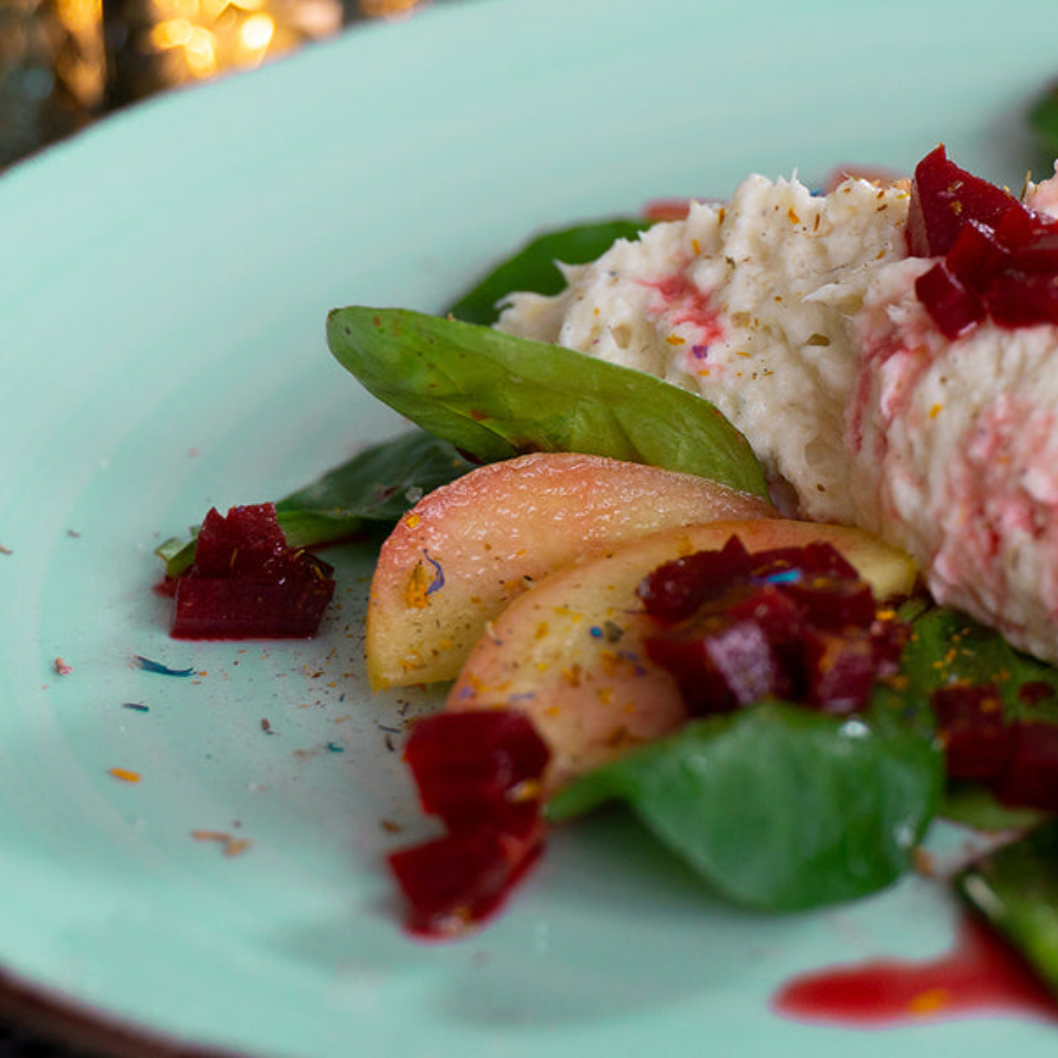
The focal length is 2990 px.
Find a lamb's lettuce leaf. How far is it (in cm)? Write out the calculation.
Pixel: (530, 397)
Endpoints: (327, 337), (758, 464)
Span in pixels = sqrt((758 - 327)^2 + (464 - 337)^2) = 449 px
True span: about 4.6 cm
Distance = focal length * true span / span in pixels = 2990 * 4.6 / 449 = 30.6 cm
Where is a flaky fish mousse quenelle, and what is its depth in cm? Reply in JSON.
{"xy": [1007, 395], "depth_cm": 28.1}
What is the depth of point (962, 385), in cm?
28.3
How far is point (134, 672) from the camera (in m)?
0.290
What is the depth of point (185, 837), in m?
0.264
